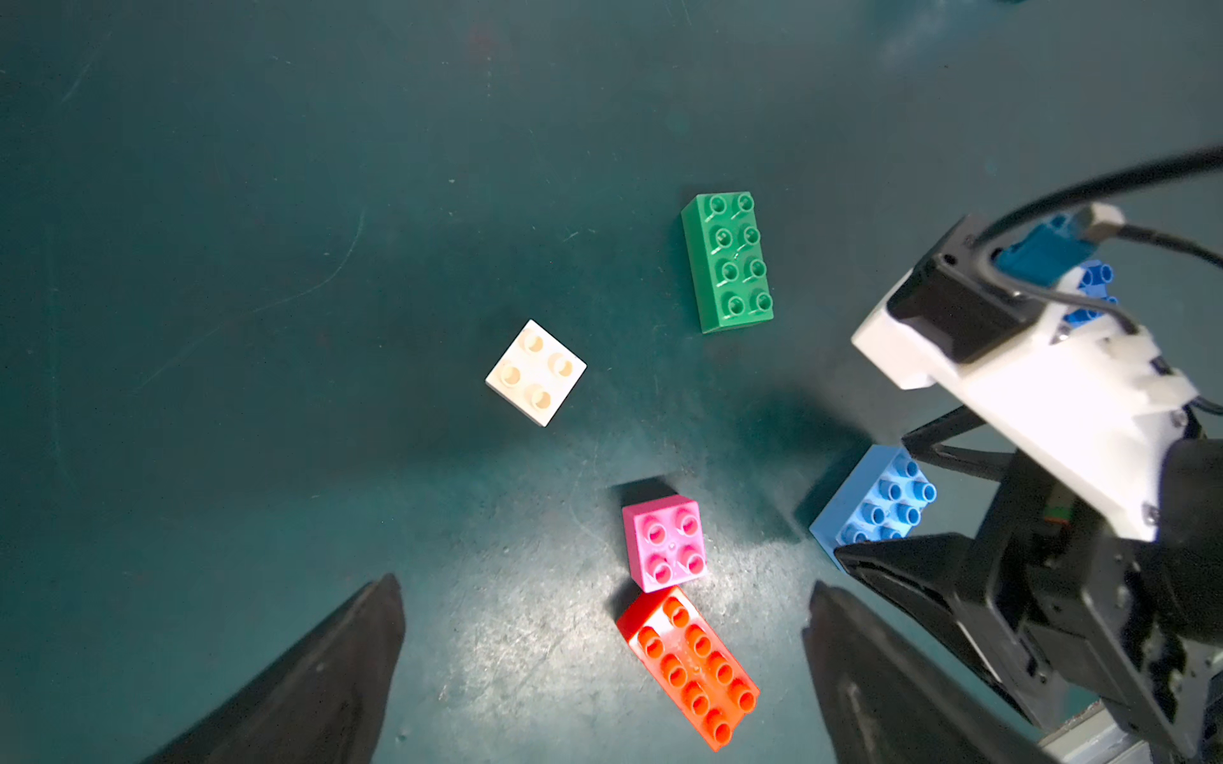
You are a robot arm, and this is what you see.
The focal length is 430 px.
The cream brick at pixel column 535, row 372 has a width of 0.031 m.
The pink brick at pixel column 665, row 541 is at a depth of 0.189 m.
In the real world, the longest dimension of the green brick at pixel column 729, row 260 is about 0.064 m.
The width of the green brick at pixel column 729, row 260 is 0.037 m.
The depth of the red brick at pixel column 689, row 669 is 0.188 m.
